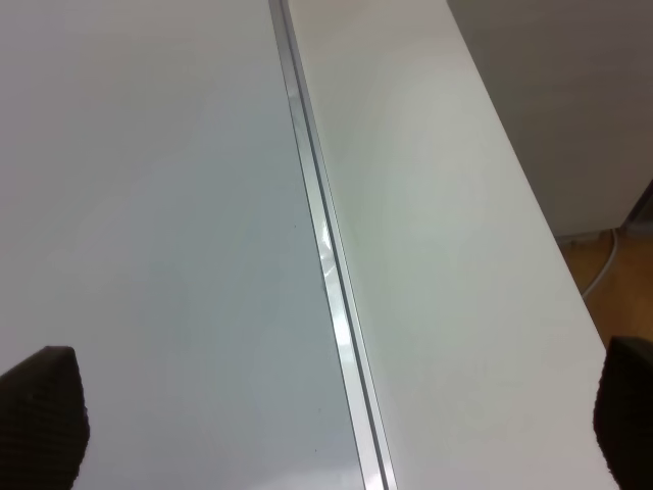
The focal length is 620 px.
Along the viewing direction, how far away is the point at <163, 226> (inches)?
~16.9 in

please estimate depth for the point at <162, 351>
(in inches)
~14.6 in

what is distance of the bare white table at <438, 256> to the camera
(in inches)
~16.5 in

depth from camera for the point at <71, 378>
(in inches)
~4.5 in

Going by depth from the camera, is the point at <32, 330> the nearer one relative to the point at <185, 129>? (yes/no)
Yes

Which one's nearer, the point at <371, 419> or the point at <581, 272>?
The point at <371, 419>

